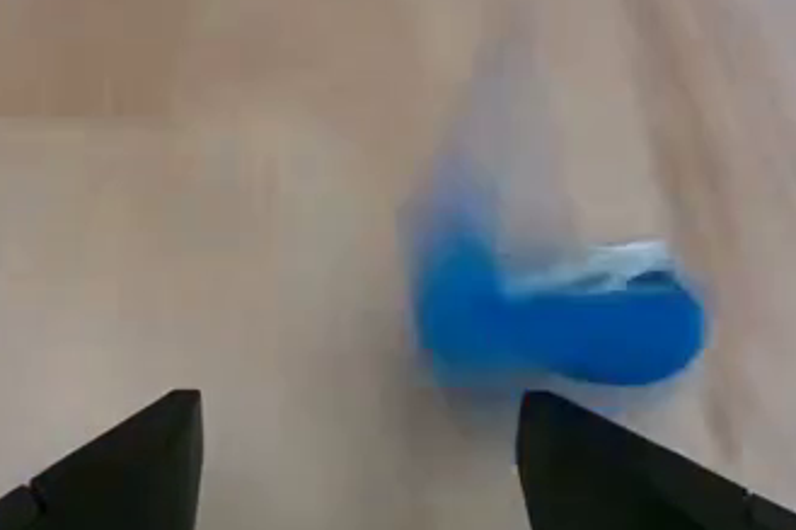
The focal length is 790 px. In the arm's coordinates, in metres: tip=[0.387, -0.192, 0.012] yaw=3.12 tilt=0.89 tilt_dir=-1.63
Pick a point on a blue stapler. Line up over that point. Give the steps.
Blue stapler: at (557, 318)
Spot straight below the gripper: (342, 472)
Error right in the picture ≈ 0.034 m
Error up in the picture ≈ 0.020 m
Picture right, in the arm's axes = (cos(yaw), sin(yaw)) = (cos(3.12), sin(3.12)) = (-1.000, 0.022)
Picture up, in the arm's axes = (-sin(yaw), cos(yaw)) = (-0.022, -1.000)
Move = error right × picture right + error up × picture up = 0.034 × (-1.000, 0.022) + 0.020 × (-0.022, -1.000) = (-0.034, -0.019) m
Goal = tip + move = (0.387, -0.192) + (-0.034, -0.019) = (0.353, -0.211) m
Length of the move = √((-0.034)² + (-0.019)²) = 0.039 m
Lined up to begin with (within 0.02 m)? 0.039 ≥ 0.02, so no
